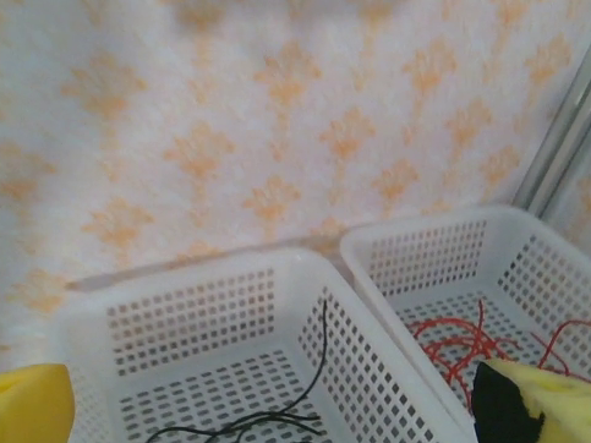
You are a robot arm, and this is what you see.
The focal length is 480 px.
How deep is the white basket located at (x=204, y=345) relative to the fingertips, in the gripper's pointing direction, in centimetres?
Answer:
31.6 cm.
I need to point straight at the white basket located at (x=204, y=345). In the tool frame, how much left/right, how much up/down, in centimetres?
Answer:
6.3 cm left; 27.2 cm down.
